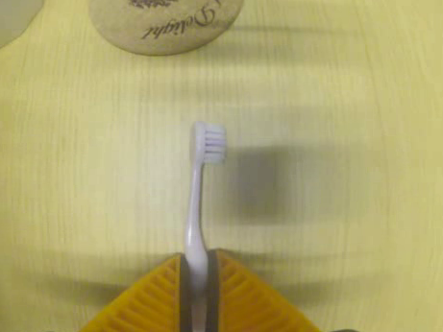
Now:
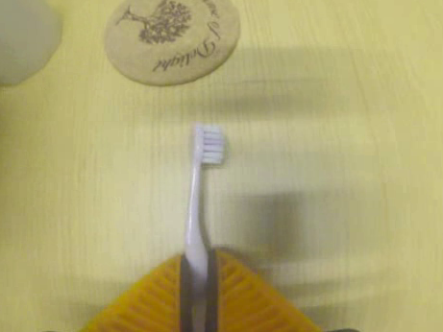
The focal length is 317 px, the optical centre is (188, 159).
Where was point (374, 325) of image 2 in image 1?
[363, 320]
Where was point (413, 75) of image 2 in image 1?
[423, 62]
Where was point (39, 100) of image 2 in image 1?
[17, 69]
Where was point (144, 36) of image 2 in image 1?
[134, 0]
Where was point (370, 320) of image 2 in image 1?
[360, 315]
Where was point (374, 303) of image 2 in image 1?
[365, 297]
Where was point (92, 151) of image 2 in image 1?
[74, 127]
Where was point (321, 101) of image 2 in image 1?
[327, 82]
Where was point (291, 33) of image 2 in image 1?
[299, 5]
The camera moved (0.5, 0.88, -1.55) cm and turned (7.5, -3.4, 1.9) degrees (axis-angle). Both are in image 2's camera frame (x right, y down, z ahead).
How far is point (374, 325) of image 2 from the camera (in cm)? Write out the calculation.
In image 1: (363, 320)
Lens distortion: too large to triangulate
Estimated depth: about 13.0 cm
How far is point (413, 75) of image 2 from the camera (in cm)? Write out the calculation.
In image 1: (423, 62)
Lens distortion: too large to triangulate
Estimated depth: about 15.9 cm
